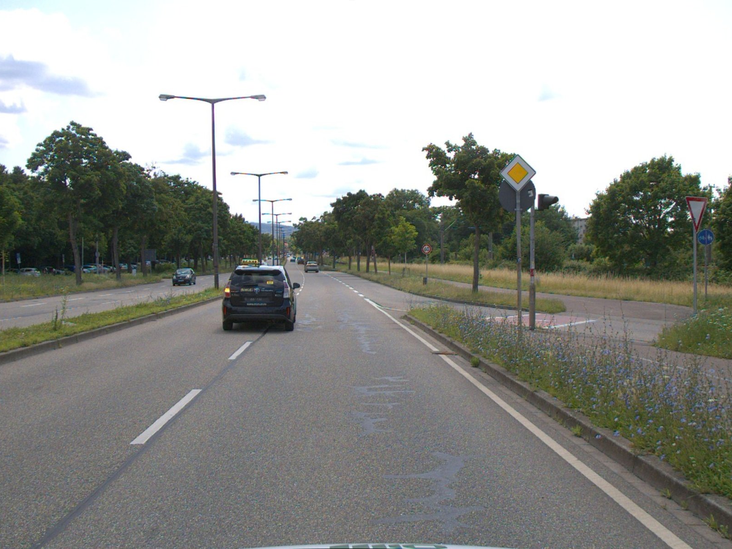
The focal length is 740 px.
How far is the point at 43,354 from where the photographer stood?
13.0 metres

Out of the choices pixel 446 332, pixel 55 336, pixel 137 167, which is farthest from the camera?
pixel 137 167

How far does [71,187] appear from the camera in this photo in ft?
183

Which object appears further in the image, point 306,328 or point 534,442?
point 306,328

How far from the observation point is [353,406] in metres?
8.39

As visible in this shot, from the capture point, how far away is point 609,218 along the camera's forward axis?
225ft

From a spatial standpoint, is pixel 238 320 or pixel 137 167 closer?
pixel 238 320

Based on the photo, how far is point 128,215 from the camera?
2661 inches

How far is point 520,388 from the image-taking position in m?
9.61

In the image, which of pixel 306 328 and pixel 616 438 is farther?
pixel 306 328

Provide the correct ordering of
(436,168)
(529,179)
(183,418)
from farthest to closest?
(436,168) → (529,179) → (183,418)

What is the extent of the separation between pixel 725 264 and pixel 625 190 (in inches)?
418

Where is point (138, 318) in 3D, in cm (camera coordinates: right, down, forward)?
(-623, 114, 2014)

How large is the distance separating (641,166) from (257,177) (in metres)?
36.8

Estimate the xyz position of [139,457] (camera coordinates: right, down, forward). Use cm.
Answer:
(-185, 143, 601)

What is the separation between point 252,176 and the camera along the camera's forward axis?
7259 centimetres

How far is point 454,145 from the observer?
40768 mm

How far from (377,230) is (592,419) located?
2671 inches

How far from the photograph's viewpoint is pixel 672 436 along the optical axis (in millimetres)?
5770

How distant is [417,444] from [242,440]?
1.60 meters

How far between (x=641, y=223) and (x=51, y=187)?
1963 inches

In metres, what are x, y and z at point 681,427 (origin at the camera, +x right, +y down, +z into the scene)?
(2.30, 1.07, 5.45)

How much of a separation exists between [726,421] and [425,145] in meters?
35.7
